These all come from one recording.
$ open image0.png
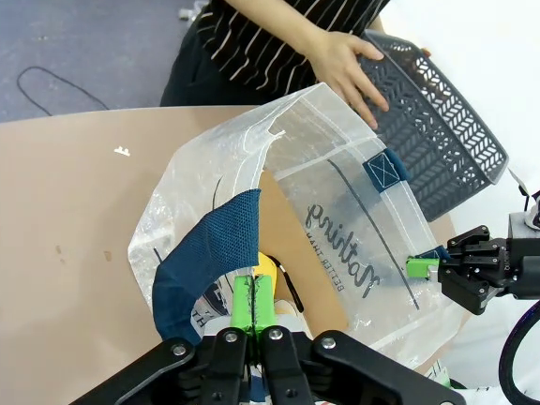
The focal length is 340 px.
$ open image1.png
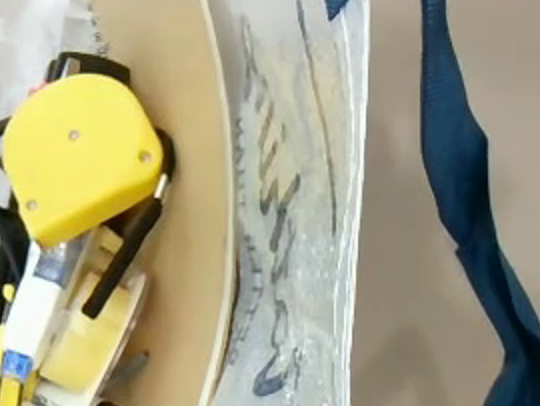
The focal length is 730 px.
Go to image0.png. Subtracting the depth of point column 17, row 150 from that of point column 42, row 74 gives 91.5cm.
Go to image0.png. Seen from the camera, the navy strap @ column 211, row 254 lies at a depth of 14.3cm.
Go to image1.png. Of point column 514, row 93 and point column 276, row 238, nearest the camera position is point column 276, row 238.
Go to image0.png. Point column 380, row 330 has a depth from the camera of 30.8cm.
